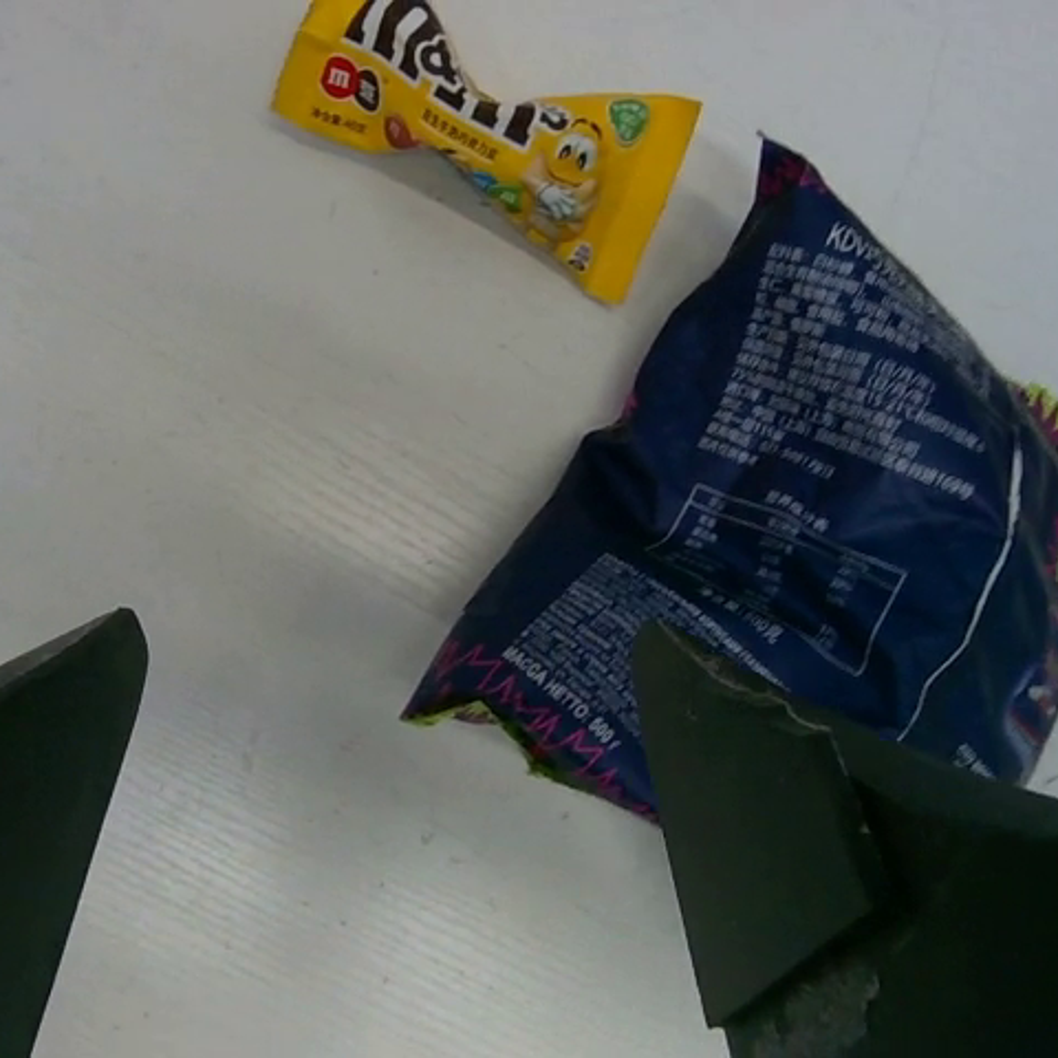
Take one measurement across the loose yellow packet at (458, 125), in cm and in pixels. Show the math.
Real span ≈ 12.9 cm
Endpoints: (288, 57), (662, 207)
Span in pixels = √((662 - 288)² + (207 - 57)²) = 403 px
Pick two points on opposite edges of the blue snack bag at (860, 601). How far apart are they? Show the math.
Real span ≈ 15.6 cm
Endpoints: (594, 432), (1051, 723)
Span in pixels = √((1051 - 594)² + (723 - 432)²) = 542 px
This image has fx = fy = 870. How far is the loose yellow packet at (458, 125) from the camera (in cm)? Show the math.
Distance = focal length · real span / span in pixels = 870 · 12.9 / 403 = 27.8 cm
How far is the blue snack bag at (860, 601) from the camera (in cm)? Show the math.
Distance = focal length · real span / span in pixels = 870 · 15.6 / 542 = 25.0 cm
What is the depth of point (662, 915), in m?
0.294
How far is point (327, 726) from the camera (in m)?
0.287
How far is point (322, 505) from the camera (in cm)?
28.9
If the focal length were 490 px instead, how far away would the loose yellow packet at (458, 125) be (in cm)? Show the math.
Distance = focal length · real span / span in pixels = 490 · 12.9 / 403 = 15.7 cm
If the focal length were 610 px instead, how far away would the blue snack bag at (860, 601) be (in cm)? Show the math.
Distance = focal length · real span / span in pixels = 610 · 15.6 / 542 = 17.6 cm
